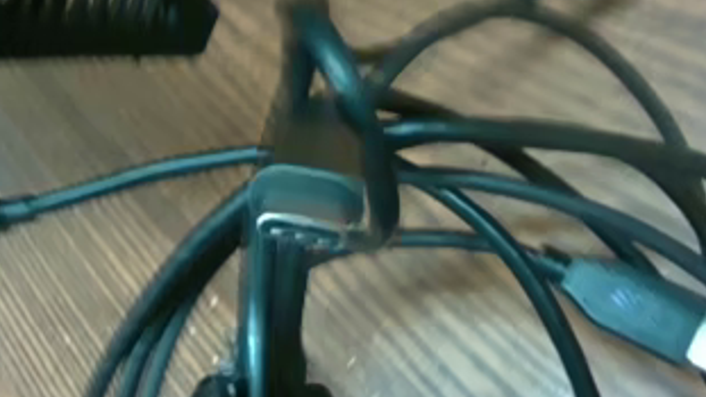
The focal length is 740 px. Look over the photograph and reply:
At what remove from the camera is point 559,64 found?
24.1cm

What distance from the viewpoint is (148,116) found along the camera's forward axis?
28.9 centimetres

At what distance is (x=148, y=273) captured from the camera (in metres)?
0.266

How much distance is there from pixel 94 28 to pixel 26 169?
170mm

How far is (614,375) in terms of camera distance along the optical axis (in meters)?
0.210

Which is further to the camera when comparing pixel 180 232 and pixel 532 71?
pixel 180 232

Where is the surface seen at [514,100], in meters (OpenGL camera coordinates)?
(0.052, 0.032, -0.243)

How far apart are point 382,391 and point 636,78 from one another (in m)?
0.123

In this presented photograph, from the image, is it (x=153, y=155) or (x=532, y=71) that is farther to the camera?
(x=153, y=155)

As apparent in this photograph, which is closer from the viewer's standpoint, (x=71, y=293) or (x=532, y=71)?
(x=532, y=71)

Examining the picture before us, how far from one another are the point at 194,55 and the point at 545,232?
0.116 metres

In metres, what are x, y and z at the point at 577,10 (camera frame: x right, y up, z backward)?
(0.073, 0.062, -0.245)

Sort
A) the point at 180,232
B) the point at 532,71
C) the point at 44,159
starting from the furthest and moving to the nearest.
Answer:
the point at 44,159, the point at 180,232, the point at 532,71

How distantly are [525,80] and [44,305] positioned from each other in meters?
0.195

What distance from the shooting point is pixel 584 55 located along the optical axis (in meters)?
0.240

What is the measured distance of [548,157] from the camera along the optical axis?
0.232 metres

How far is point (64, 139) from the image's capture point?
11.81 inches

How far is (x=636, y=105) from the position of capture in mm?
230

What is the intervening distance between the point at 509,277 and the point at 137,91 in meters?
0.166

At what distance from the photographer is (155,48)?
17.3cm

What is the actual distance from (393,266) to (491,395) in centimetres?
4.8

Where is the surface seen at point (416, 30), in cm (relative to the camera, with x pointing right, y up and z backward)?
(2.2, 5.9, -26.0)

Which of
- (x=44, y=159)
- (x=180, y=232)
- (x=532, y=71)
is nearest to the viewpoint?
(x=532, y=71)
